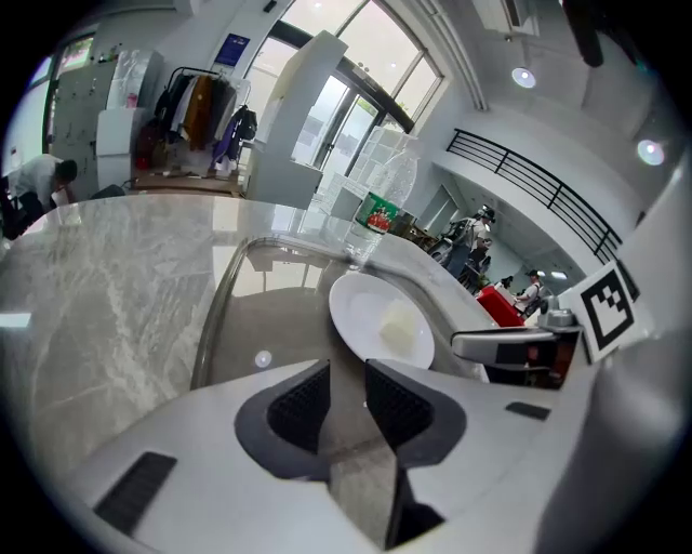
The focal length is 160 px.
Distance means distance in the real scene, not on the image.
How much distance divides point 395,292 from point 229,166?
101.65 inches

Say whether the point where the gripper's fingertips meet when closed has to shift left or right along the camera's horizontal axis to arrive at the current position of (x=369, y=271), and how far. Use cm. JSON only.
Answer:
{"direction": "right", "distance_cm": 3.1}

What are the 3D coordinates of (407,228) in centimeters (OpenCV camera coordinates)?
(169.8, -139.1, 444.7)

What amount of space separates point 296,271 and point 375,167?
308.4 centimetres

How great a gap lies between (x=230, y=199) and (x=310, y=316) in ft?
0.99

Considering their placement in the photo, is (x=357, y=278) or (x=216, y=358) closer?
(x=216, y=358)

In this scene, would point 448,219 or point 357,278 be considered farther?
point 448,219

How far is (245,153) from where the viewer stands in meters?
1.70

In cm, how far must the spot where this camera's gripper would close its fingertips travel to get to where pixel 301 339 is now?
5.9

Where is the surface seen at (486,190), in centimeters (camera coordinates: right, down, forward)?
(320.8, -200.6, 284.9)

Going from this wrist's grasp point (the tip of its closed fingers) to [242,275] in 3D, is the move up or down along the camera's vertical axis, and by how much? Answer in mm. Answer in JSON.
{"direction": "up", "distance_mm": 55}

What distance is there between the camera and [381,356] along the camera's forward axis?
6.36 inches

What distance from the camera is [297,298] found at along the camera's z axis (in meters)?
0.17

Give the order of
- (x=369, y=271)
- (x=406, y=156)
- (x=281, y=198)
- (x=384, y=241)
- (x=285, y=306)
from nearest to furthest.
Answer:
1. (x=285, y=306)
2. (x=406, y=156)
3. (x=369, y=271)
4. (x=384, y=241)
5. (x=281, y=198)

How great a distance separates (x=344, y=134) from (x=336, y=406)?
372.4 cm

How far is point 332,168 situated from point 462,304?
11.404 feet

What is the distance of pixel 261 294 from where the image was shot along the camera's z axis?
15.2cm

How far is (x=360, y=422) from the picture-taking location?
103mm

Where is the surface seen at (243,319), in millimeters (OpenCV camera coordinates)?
(-90, 37, 124)

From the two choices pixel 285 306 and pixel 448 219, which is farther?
pixel 448 219

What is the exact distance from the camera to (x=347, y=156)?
2.89 meters

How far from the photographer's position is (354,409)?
0.11 m

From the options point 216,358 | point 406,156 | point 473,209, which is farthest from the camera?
point 473,209

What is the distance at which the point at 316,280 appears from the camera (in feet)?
0.69

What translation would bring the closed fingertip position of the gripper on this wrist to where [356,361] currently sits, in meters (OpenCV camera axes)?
(0.000, 0.029, 0.037)

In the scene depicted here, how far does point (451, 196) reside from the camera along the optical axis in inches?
178.26

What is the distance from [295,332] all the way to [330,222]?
33.2cm
